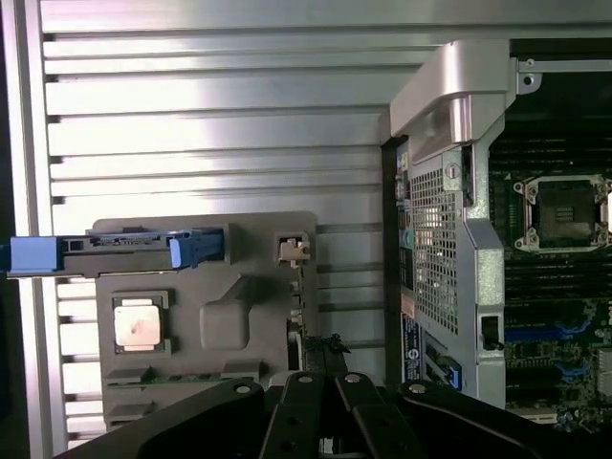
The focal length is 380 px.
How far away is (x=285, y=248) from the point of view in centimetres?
25.4

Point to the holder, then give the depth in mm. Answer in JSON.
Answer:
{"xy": [206, 316], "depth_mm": 234}

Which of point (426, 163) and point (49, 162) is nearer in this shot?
point (426, 163)

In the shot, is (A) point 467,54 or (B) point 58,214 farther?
(B) point 58,214

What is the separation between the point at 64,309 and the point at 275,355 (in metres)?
0.218

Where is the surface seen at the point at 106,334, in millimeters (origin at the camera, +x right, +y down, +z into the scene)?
(-196, 99, 368)

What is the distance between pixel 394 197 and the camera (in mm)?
361

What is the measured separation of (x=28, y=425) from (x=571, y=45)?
1.824ft

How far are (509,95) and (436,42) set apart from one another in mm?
198

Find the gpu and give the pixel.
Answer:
[303,316]

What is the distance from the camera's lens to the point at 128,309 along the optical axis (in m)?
0.356

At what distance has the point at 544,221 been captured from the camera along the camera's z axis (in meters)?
0.365

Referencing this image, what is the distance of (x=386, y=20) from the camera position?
14.71 inches

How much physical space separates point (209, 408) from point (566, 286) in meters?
0.396

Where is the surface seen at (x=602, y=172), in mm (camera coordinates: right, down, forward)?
(292, -60, 365)

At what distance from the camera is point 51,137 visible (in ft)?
1.223

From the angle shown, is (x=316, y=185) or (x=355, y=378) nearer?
(x=355, y=378)

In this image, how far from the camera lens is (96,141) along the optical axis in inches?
14.71

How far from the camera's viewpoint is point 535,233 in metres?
0.366
